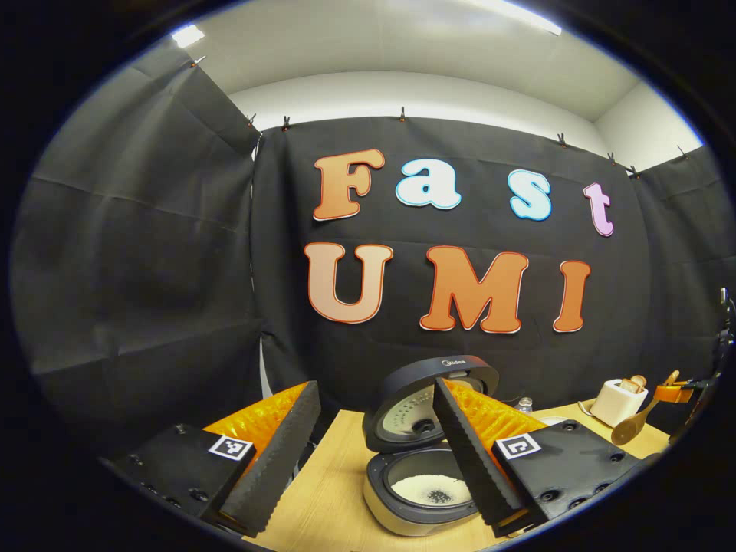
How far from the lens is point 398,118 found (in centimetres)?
85.4

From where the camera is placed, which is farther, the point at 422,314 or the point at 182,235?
the point at 422,314

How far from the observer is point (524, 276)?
2.408 ft

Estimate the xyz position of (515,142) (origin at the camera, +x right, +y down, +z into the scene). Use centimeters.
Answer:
(62.8, -65.6, 76.1)

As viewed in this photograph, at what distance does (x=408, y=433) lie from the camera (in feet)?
1.149

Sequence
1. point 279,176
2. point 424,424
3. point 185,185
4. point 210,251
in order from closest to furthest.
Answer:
1. point 424,424
2. point 185,185
3. point 210,251
4. point 279,176

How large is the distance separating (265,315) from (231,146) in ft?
2.628

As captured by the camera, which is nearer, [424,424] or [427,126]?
[424,424]

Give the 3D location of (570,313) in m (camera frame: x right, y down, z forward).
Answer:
(0.763, 0.156, 0.686)

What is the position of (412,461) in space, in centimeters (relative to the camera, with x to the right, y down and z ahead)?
(8.0, 38.8, 32.2)

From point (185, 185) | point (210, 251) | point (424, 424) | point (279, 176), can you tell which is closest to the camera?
point (424, 424)

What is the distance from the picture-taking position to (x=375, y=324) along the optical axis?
0.837 meters

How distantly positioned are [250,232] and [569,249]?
1.281 m

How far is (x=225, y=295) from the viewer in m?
0.748

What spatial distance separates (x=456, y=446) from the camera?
8.8 cm

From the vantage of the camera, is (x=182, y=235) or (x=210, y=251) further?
(x=210, y=251)

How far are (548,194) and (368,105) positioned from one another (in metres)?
0.900

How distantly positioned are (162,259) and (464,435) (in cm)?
72.4

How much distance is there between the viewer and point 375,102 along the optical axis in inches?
34.45

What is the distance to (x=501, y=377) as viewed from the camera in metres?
0.727

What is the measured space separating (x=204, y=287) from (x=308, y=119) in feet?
3.112

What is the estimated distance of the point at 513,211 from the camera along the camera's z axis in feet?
2.475

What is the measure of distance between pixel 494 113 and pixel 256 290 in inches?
56.79
